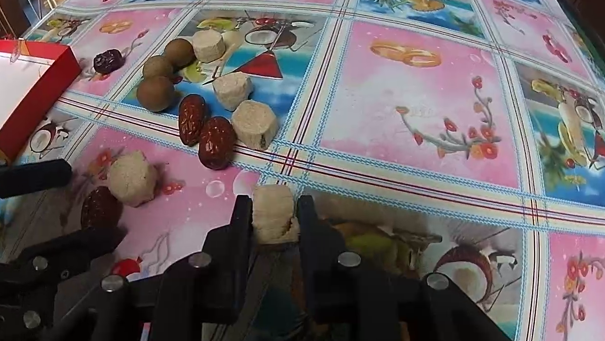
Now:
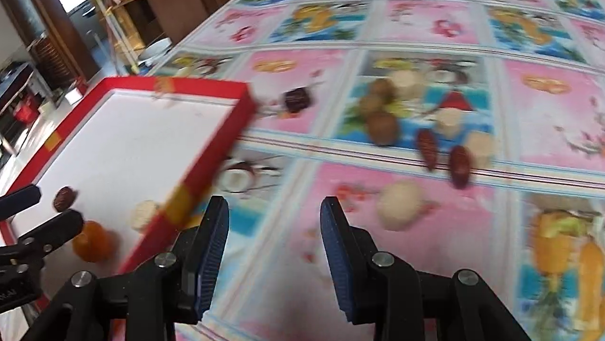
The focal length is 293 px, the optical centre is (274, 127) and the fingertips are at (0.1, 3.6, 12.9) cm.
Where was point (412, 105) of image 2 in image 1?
[210, 68]
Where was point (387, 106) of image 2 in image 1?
[185, 68]
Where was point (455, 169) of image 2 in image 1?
[203, 145]
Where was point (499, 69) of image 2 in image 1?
[343, 31]
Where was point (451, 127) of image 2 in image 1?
[224, 94]
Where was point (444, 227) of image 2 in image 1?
[179, 212]
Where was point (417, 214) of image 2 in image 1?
[154, 192]
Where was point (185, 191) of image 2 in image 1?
out of view
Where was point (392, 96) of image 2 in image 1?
[195, 58]
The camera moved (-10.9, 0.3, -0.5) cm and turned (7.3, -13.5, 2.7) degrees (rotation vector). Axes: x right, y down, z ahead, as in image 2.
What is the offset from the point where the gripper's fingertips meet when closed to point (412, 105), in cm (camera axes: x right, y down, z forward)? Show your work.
Same point in image 1: (210, 68)
Lens distortion: too large to triangulate
Depth by eye ≈ 21.6 cm
Right of the camera ≈ 11.1 cm
Down from the camera ≈ -1.8 cm
Offset = (right, down, depth) - fingertips = (11.1, -1.8, 21.6) - (0.1, 3.6, 12.9) = (11.0, -5.4, 8.7) cm
Between the fingers? no
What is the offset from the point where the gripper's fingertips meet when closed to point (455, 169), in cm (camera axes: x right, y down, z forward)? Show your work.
Same point in image 1: (203, 145)
Lens distortion: too large to triangulate
Depth by eye ≈ 14.9 cm
Right of the camera ≈ 10.8 cm
Down from the camera ≈ 2.5 cm
Offset = (right, down, depth) - fingertips = (10.8, 2.5, 14.9) - (0.1, 3.6, 12.9) = (10.7, -1.1, 2.0) cm
Between the fingers? no
